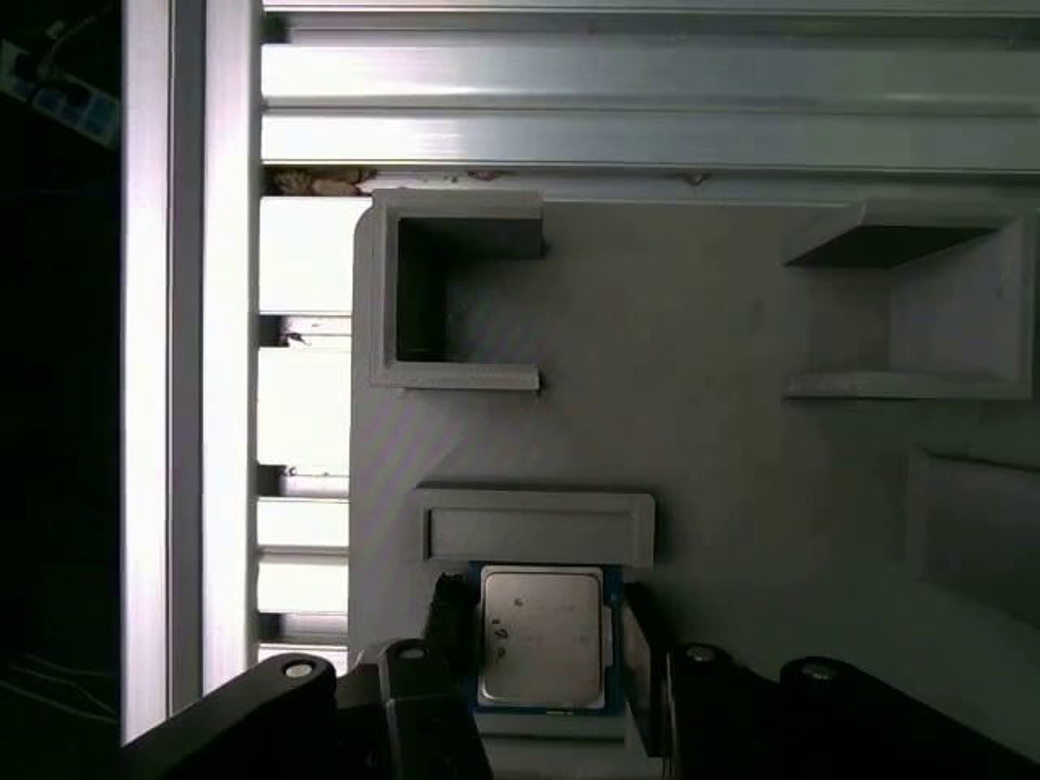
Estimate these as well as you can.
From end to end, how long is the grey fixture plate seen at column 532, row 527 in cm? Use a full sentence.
The true length of the grey fixture plate seen at column 532, row 527, not its pixel size, is 5.6 cm.
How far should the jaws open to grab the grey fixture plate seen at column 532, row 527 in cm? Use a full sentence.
The grey fixture plate seen at column 532, row 527 measures 1.8 cm across.
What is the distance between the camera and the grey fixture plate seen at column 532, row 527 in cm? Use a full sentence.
The z-distance from the camera to the grey fixture plate seen at column 532, row 527 is 15.4 cm.
